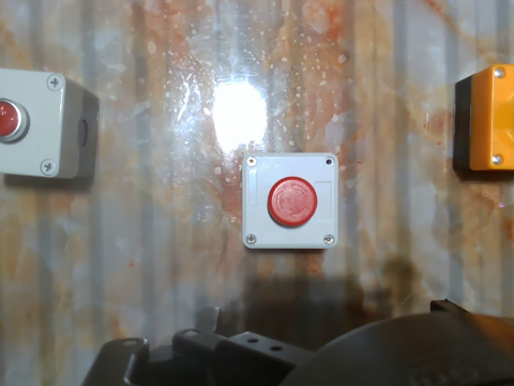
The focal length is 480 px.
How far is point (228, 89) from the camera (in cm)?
42.7
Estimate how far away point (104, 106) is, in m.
0.428
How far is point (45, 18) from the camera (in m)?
0.427
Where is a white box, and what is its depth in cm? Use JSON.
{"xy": [313, 166], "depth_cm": 35.9}
